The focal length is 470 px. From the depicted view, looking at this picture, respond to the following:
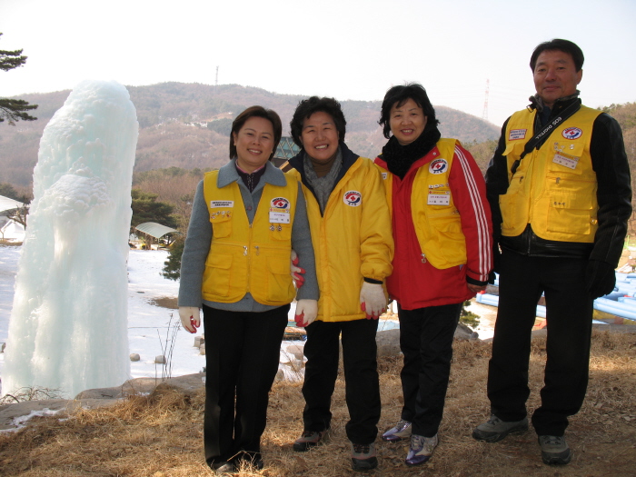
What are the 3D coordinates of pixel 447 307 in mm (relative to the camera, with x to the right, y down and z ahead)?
(713, 381, 2611)

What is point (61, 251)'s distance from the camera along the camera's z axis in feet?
24.1

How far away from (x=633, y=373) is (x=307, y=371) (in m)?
2.83

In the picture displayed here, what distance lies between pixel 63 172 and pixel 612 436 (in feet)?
24.8

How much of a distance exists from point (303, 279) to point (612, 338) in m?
4.27

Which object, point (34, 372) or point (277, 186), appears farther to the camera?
point (34, 372)

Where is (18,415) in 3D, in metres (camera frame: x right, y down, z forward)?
(-2.10, 1.24, 3.33)

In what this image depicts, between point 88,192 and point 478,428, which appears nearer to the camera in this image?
point 478,428

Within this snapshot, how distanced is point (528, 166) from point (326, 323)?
145 cm

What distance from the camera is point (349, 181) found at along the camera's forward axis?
2604 millimetres

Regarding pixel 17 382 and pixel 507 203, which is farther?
pixel 17 382

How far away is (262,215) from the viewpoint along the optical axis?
8.19ft

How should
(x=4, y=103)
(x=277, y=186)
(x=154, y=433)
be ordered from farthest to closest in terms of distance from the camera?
(x=4, y=103), (x=154, y=433), (x=277, y=186)

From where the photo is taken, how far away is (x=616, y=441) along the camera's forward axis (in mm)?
2770

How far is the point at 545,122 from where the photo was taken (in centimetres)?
272

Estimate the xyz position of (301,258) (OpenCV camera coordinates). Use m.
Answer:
(-0.09, 0.11, 2.58)

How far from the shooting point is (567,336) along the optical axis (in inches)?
100

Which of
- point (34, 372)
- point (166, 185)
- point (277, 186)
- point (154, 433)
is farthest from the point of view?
point (166, 185)

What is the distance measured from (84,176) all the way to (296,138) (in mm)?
5664

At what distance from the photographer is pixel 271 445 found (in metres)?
2.89

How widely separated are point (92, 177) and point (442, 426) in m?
6.45

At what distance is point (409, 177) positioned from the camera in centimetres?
271

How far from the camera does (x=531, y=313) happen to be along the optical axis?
2730 millimetres
